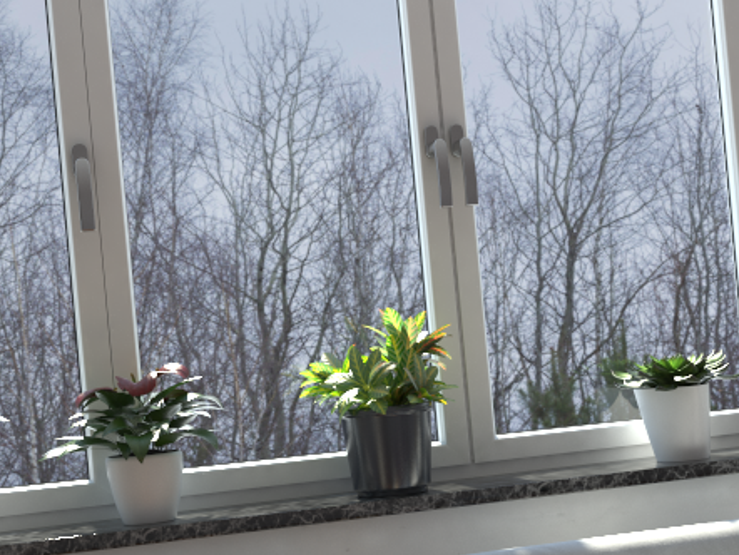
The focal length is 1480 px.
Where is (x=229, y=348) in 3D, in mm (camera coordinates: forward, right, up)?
(3173, -298, -153)

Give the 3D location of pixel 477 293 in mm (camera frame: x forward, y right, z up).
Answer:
(3266, 238, -36)

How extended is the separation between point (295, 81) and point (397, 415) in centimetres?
79

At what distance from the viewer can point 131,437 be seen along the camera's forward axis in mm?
2800

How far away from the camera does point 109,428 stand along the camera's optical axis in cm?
282

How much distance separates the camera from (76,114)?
10.2ft

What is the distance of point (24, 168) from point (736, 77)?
1.62 meters

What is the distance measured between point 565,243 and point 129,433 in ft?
3.61

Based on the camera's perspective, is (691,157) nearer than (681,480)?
No

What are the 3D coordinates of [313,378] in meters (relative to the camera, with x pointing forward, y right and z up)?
(3.10, -0.12, -0.21)

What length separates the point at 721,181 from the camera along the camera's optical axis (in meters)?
3.46

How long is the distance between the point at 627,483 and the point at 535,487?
0.20m

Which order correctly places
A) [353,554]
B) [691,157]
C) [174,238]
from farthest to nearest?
[691,157]
[174,238]
[353,554]

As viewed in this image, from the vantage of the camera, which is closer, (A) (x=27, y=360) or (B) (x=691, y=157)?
(A) (x=27, y=360)

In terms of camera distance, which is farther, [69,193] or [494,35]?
[494,35]

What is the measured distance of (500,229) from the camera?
10.9 ft

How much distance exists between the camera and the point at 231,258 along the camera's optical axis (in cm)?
319

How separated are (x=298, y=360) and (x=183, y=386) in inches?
10.0

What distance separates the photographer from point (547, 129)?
3373 mm

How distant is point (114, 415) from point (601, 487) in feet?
3.28

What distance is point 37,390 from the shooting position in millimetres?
3076

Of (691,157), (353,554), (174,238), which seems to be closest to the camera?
(353,554)

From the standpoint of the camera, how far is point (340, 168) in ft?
10.7
